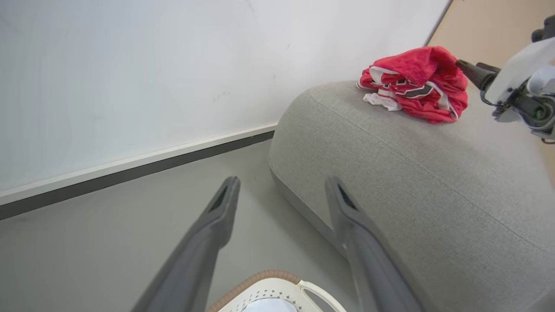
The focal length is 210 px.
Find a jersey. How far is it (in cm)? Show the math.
Position in the image: (416, 82)
Opposite edges: (411, 49), (411, 115)
Size in the image = 115 - 49 = 66 px
Real size: about 11.8 cm
Depth = focal length * real size / size in the image = 210 * 11.8 / 66 = 37.5 cm
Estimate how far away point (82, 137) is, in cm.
43.8
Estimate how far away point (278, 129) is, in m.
0.531
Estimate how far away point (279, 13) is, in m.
0.562
